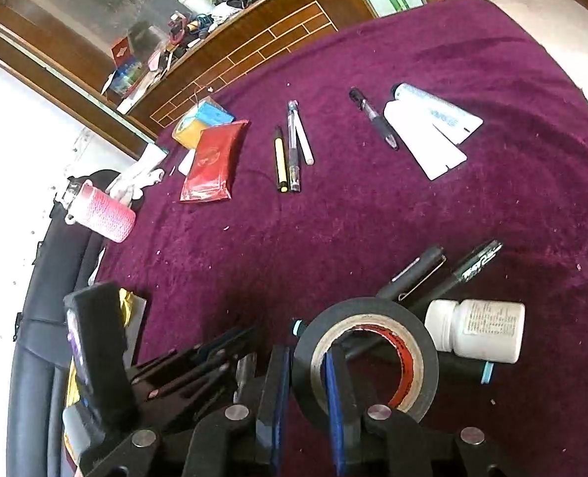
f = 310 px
Operator: Need to know the nearer one: the black tape roll or the point at (x=308, y=37). Not visible? Then just say not visible.
Robot: the black tape roll
Operator: How far off is the white pill bottle from whoever took this picture? Not visible? Then just say not visible.
Robot: about 5.3 in
Operator: Which is farther out, the point at (x=178, y=40) or the point at (x=396, y=437)?
Robot: the point at (x=178, y=40)
